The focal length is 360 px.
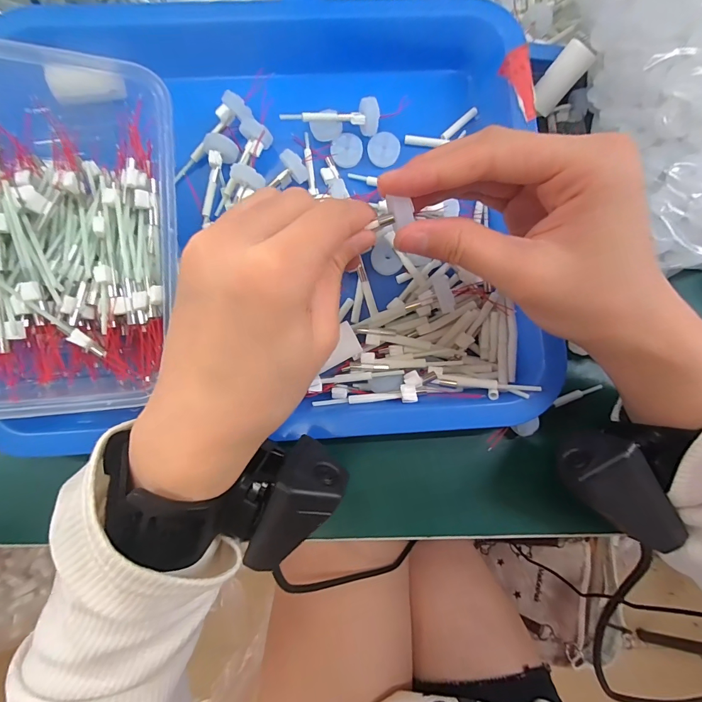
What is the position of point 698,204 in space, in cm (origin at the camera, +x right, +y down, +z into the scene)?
(19.5, -8.2, 20.3)

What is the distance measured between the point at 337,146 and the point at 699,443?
24.6 cm

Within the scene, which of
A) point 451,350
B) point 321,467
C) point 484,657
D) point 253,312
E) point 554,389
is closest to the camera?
point 253,312

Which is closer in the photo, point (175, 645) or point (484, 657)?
point (175, 645)

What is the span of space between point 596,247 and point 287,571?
1.164 feet

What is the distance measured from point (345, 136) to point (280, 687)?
0.463 m

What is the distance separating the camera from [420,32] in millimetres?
238

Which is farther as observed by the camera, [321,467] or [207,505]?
[321,467]

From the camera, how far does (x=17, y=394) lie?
0.556 feet

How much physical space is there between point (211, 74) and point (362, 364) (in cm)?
22.8

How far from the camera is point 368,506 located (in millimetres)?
213

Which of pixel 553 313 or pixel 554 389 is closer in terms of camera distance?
pixel 553 313

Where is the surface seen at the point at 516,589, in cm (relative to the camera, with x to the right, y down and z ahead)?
(32.8, 47.2, 71.9)

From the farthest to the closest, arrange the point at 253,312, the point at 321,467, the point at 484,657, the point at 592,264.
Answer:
the point at 484,657
the point at 321,467
the point at 592,264
the point at 253,312

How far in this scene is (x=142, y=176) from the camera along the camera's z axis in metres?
0.188

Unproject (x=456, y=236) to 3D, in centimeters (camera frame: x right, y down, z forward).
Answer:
(4.4, -4.8, 15.1)

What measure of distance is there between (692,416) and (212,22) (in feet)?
1.125

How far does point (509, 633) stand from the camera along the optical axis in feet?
1.196

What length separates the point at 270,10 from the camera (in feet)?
0.767

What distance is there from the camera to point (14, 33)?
0.208 m

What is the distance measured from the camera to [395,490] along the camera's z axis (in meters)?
0.219

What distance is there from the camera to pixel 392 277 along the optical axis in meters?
0.234

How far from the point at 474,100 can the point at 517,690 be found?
492 mm
